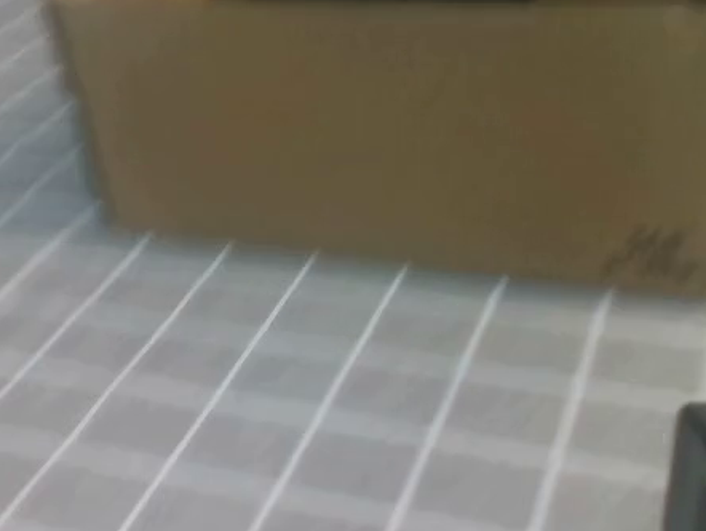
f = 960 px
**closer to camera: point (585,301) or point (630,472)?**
point (630,472)

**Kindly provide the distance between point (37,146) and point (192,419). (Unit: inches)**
11.5 in

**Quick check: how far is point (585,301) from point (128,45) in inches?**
9.3 in

